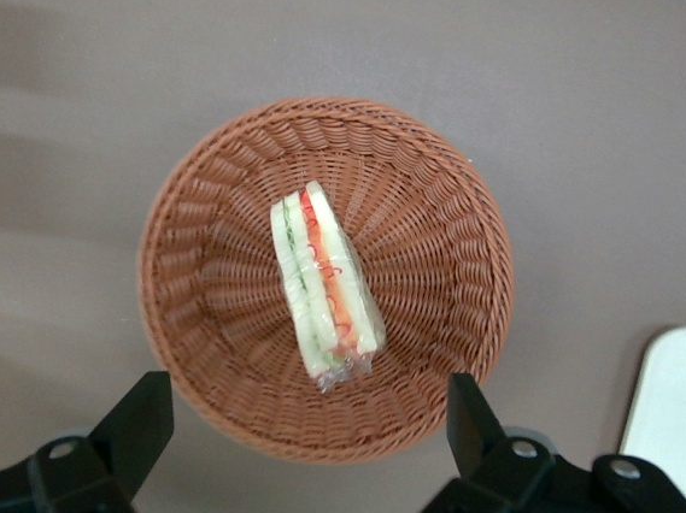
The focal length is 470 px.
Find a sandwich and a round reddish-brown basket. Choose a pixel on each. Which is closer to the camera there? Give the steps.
Sandwich: at (324, 284), depth ≈ 31.6 cm
Round reddish-brown basket: at (199, 248), depth ≈ 40.1 cm
Comparison: 31.6 < 40.1
Answer: sandwich
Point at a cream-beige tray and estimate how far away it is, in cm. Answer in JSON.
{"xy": [682, 417], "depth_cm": 42.1}
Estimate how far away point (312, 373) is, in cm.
28.9
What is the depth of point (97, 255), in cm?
42.0
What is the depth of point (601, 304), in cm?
41.2
